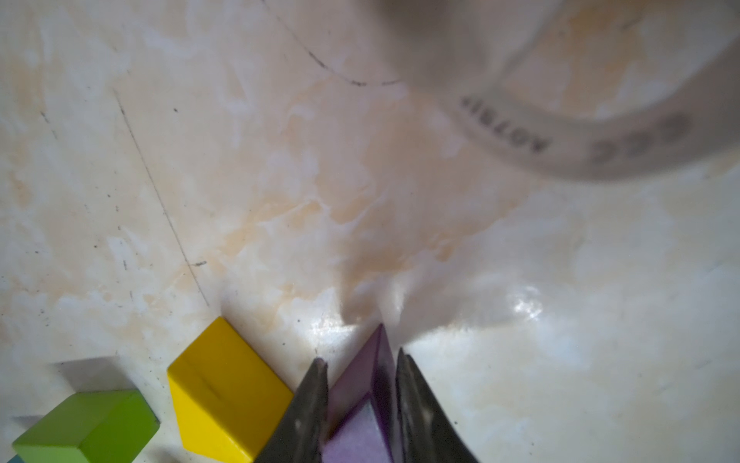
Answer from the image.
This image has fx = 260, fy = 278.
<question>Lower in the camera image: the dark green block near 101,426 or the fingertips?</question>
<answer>The dark green block near 101,426 is lower in the camera image.</answer>
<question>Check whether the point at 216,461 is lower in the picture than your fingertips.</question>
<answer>Yes.</answer>
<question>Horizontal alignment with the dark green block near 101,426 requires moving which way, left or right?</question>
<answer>The answer is left.</answer>
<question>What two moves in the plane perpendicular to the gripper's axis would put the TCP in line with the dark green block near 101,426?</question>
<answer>Move the gripper 0.137 metres left and 0.061 metres down.</answer>
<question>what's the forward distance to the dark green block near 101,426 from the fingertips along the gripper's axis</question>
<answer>About 0.013 metres along the axis.</answer>
